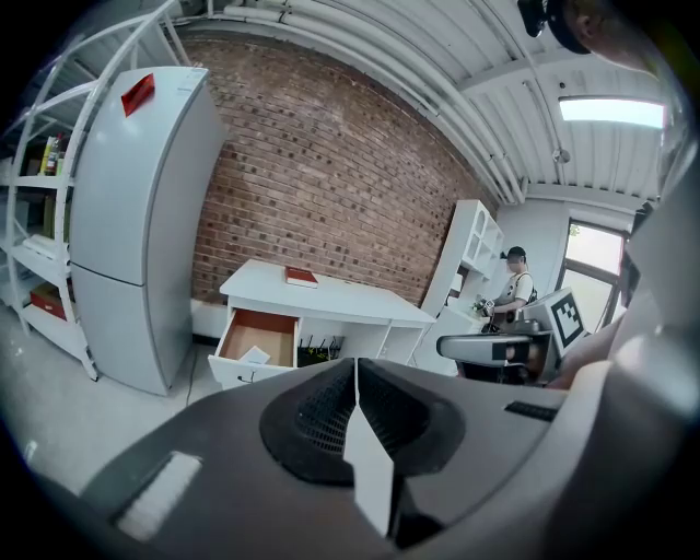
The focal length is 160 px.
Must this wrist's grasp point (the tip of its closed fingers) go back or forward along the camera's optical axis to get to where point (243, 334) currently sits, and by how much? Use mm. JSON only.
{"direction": "forward", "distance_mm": 558}

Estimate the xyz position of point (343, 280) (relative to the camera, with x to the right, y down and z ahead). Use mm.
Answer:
(-71, 21, 1361)

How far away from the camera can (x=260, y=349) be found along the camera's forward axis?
65.0cm

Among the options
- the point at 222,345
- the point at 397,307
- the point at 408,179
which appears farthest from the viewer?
the point at 408,179

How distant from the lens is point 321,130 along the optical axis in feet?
3.120

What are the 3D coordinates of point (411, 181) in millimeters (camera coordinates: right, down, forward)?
(546, -897, 1358)

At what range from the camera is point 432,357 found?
60.35 inches

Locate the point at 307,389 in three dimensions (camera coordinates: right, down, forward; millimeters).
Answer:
(-20, 51, 65)

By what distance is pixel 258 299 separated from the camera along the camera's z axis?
0.570m

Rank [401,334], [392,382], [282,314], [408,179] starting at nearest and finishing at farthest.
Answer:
[392,382], [282,314], [401,334], [408,179]

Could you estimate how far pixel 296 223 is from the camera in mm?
1103

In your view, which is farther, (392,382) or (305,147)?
(305,147)

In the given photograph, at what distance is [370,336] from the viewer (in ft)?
3.582

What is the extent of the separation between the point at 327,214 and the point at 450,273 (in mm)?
1319

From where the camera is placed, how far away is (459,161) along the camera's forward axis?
1.531 metres

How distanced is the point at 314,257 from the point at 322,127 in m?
0.981

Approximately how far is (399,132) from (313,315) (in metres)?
1.644

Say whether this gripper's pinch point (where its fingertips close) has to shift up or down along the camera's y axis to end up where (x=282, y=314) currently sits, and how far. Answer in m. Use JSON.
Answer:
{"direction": "down", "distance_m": 0.106}

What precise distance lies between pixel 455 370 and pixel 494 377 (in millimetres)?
1820

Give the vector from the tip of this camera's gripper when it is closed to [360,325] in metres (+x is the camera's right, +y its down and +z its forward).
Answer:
(0.051, 0.307, 1.117)

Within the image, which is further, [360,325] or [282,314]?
[360,325]

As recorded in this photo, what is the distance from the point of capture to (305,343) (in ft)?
4.324

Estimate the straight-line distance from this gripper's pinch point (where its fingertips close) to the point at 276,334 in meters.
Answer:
0.785

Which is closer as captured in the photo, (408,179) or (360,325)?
(360,325)

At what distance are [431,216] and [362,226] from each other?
812 millimetres

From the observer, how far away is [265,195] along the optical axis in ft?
3.157

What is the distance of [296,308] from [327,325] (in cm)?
63.3
